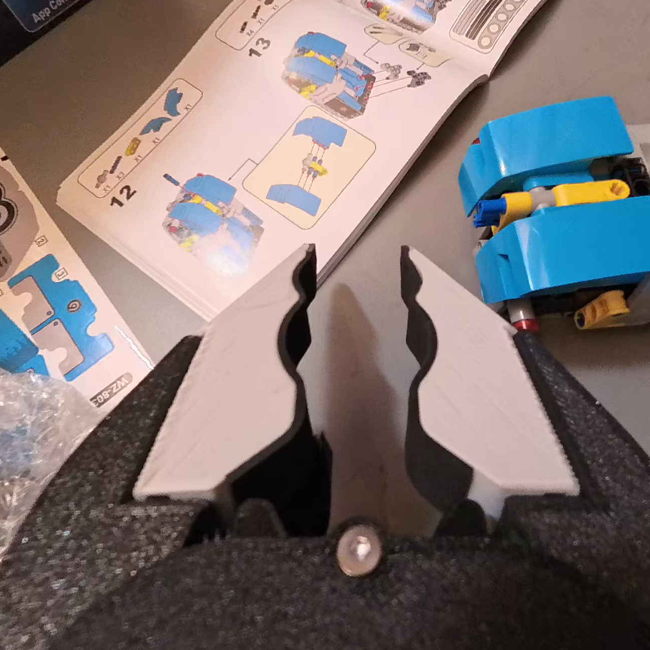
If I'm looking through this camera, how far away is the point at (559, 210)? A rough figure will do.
The point at (559, 210) sits about 5 in away.
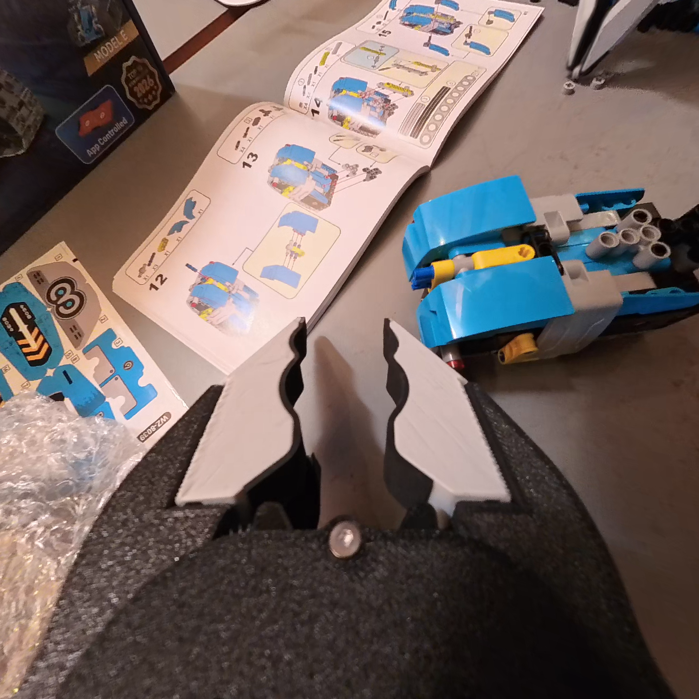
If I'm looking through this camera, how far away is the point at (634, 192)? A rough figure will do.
The point at (634, 192) sits about 5 in away.
